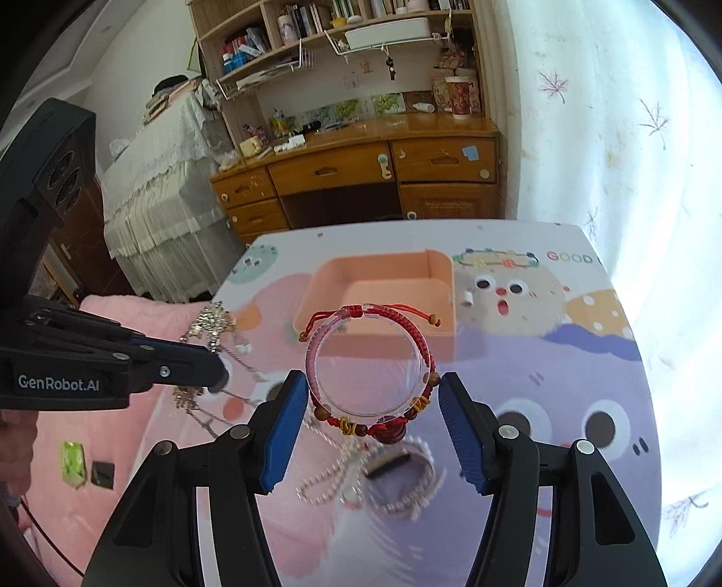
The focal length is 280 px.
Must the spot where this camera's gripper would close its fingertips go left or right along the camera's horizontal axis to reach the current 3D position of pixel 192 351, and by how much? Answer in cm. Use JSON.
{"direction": "left", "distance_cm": 9.2}

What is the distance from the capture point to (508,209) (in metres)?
0.69

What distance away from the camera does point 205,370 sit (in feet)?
0.40

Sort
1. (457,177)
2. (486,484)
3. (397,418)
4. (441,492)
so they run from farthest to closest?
(457,177)
(441,492)
(397,418)
(486,484)

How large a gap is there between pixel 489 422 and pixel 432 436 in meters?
0.18

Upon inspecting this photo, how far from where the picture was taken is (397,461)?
21.5cm

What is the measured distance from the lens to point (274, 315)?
1.291 ft

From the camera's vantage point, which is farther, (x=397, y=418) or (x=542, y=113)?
(x=542, y=113)

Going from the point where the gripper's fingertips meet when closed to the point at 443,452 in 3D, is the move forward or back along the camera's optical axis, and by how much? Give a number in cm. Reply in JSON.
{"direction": "forward", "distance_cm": 9.5}

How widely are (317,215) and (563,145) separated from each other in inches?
43.03

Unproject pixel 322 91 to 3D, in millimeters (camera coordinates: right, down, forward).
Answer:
(-261, -1118, 1075)

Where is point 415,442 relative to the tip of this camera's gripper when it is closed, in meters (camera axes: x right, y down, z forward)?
(0.038, 0.087, 0.107)

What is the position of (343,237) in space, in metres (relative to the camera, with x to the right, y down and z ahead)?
(-0.055, -0.134, 0.494)

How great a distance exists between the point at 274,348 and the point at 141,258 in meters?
1.82

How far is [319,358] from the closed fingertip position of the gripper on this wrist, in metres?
0.03

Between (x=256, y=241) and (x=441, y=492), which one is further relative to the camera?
(x=256, y=241)

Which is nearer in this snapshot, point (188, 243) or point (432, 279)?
point (432, 279)

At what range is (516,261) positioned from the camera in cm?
36.5

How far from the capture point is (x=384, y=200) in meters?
1.03

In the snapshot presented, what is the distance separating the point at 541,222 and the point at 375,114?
3.710ft

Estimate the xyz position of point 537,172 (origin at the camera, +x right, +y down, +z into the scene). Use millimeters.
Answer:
(323, -272, 426)

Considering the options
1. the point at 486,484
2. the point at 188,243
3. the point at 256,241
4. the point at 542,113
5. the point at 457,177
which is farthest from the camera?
the point at 188,243

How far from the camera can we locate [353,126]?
965 mm

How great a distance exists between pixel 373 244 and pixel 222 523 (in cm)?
44.7

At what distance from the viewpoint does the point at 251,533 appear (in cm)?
4.1

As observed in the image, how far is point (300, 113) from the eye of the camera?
1.18 m

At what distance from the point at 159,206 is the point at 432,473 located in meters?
1.61
